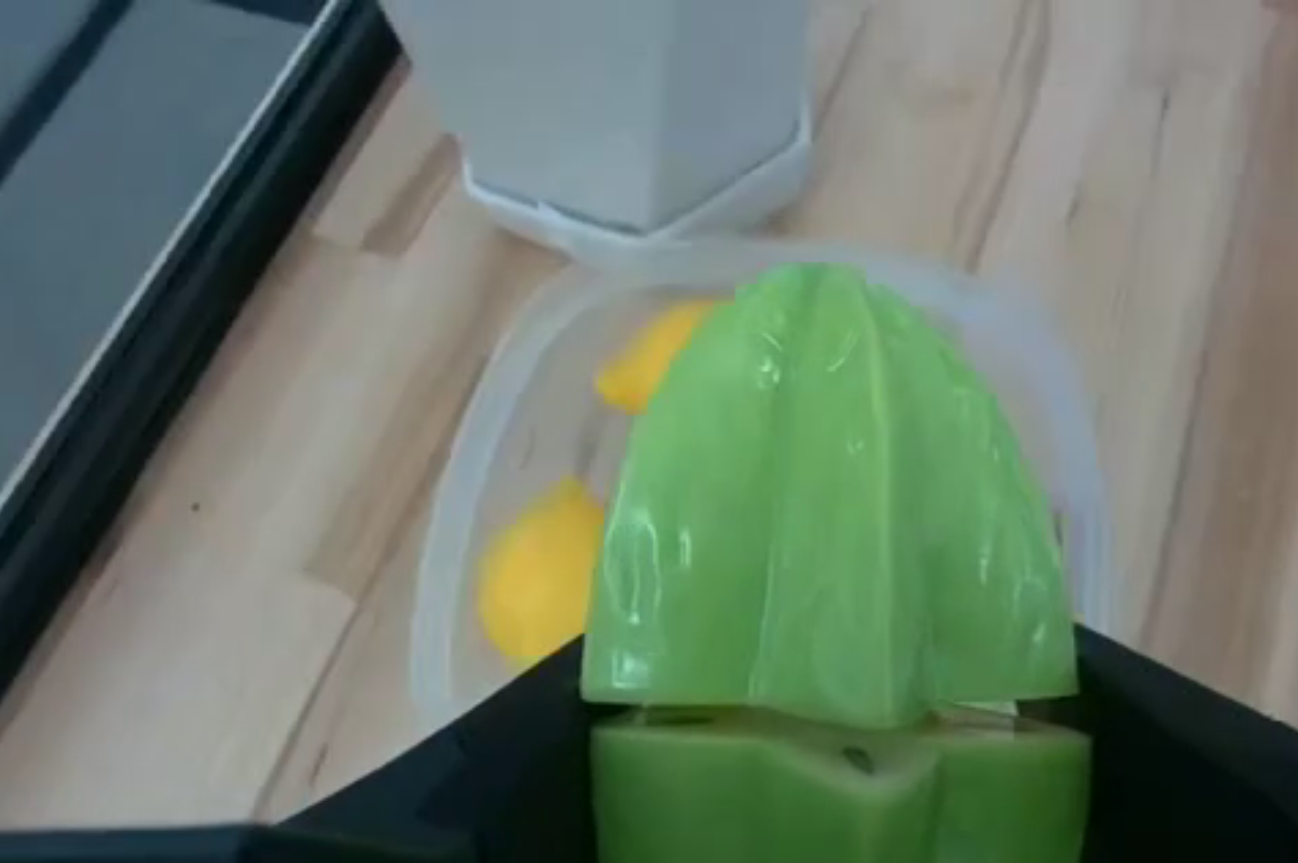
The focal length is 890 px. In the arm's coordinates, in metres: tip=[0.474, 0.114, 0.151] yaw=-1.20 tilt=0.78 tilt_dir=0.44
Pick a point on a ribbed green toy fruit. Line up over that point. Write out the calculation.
Ribbed green toy fruit: at (834, 591)
Where the gripper would land: (825, 655)
Offset right in the image ~ 0.001 m
Offset up in the image ~ -0.003 m
Image right, in the arm's axes = (cos(yaw), sin(yaw)) = (cos(-1.20), sin(-1.20)) = (0.362, -0.932)
Image up, in the arm's axes = (-sin(yaw), cos(yaw)) = (0.932, 0.362)
Move = offset right * image right + offset up * image up = 0.001 * (0.362, -0.932) + (-0.003) * (0.932, 0.362) = (-0.002, -0.002) m
New position = tip + move = (0.474, 0.114) + (-0.002, -0.002) = (0.472, 0.112) m
Length of the move = sqrt((-0.002)**2 + (-0.002)**2) = 0.003 m
Lined up already (within 0.02 m)? 0.003 < 0.02, so yes
